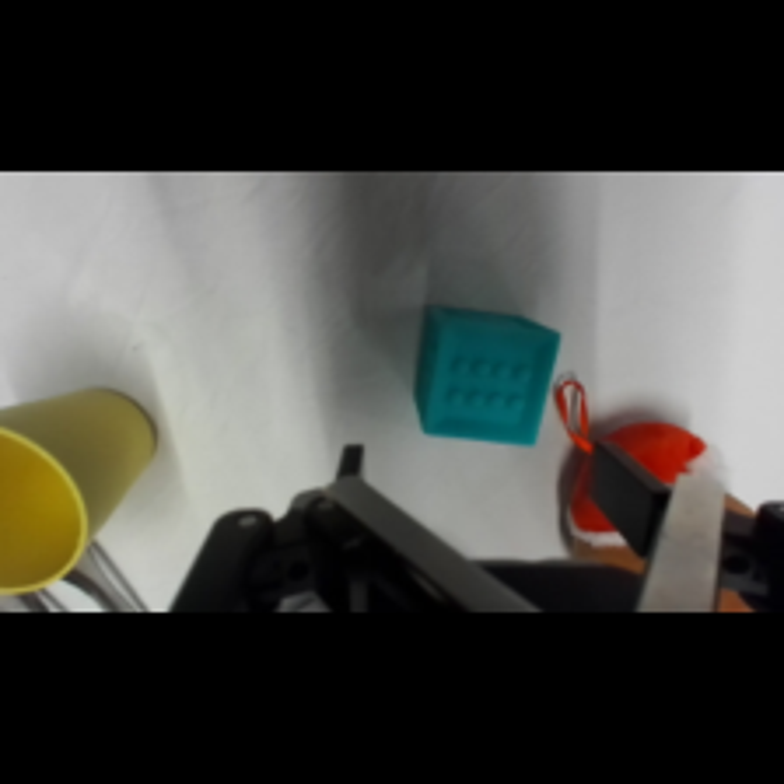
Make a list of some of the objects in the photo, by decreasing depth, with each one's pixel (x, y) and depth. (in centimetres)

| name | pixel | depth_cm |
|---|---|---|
| teal cube | [484, 376] | 19.3 |
| yellow cup | [68, 463] | 17.2 |

